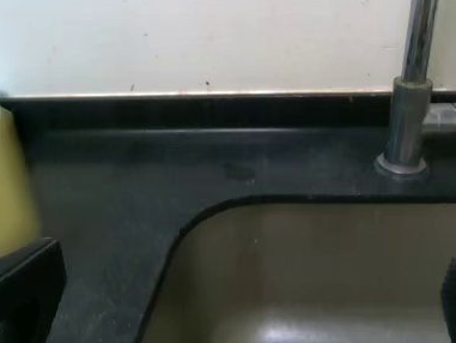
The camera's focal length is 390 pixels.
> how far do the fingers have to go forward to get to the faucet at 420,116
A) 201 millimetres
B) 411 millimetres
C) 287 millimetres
C)
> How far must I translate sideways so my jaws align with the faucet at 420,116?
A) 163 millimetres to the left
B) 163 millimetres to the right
B)
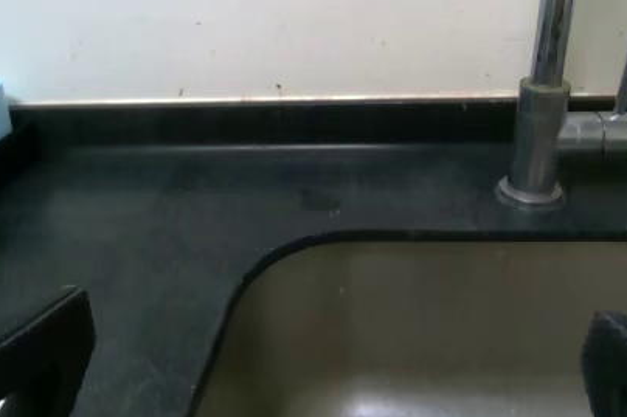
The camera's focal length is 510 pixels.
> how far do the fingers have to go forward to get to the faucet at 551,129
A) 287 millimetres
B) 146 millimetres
A)
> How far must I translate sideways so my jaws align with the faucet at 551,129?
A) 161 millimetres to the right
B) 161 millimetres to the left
A)
